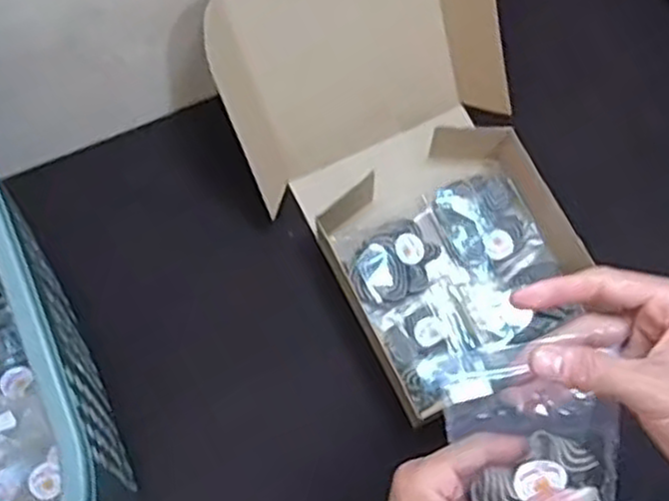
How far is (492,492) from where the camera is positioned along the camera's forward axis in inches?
16.48

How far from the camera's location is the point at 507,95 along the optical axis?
0.76m

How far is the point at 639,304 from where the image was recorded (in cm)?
40.1

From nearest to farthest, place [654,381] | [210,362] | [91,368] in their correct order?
1. [654,381]
2. [91,368]
3. [210,362]

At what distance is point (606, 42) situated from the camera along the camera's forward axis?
784 mm

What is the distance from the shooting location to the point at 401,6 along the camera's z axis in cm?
76.4

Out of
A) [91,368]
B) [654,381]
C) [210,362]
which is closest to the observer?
[654,381]

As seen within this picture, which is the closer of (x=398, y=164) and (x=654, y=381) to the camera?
(x=654, y=381)

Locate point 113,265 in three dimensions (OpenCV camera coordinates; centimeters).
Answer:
(-21.5, 1.6, 74.8)

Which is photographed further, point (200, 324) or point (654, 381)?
point (200, 324)

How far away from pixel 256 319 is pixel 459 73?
1.085 feet

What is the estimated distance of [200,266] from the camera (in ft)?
2.58

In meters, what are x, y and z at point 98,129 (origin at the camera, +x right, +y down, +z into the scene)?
(-0.230, -0.118, 0.757)

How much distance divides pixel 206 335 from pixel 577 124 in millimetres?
435

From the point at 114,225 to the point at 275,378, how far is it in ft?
0.73

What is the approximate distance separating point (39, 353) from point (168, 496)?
33.9 centimetres

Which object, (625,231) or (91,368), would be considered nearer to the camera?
(91,368)

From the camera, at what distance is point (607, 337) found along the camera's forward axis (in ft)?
1.36

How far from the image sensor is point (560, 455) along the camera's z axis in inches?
16.45

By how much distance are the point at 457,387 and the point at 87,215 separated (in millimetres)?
469

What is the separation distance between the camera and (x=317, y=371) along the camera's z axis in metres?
0.79

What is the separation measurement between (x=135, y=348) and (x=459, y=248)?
1.086 feet

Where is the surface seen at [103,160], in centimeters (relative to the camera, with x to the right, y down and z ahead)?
(-22.7, -8.8, 76.1)
